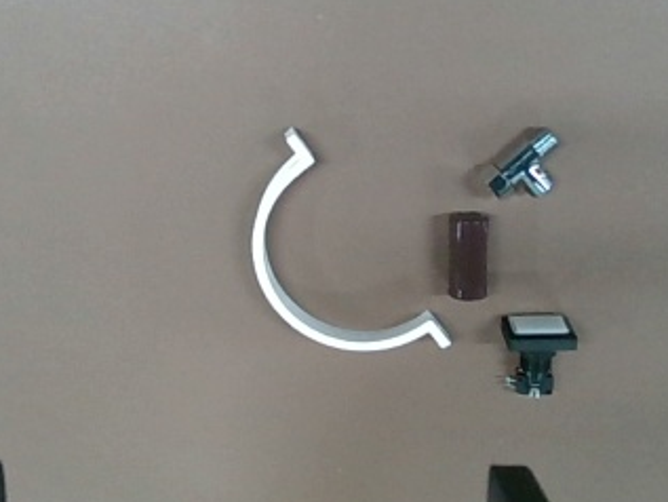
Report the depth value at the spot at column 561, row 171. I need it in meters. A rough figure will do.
about 0.61 m
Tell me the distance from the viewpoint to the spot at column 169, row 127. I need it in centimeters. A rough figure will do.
about 60 cm
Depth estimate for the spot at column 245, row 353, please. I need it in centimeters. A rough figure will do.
about 65 cm
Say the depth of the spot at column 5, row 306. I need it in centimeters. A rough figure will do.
about 64 cm
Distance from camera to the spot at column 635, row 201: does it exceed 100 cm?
no
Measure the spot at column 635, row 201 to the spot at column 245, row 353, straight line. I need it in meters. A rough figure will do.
about 0.32 m
